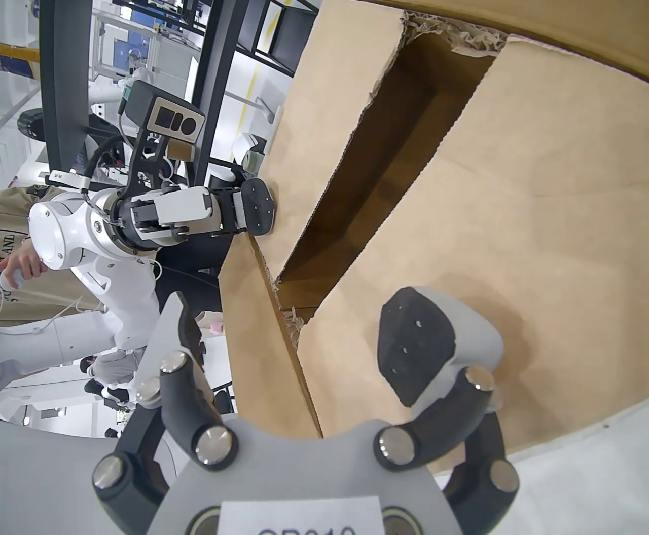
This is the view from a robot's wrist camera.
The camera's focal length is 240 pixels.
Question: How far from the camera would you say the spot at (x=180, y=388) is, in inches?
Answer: 2.7 inches

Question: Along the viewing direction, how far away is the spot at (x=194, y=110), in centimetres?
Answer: 23.9 centimetres

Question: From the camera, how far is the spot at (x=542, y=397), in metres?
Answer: 0.084 metres

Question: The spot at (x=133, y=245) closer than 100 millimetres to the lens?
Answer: no

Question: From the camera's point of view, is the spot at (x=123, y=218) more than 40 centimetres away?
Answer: no

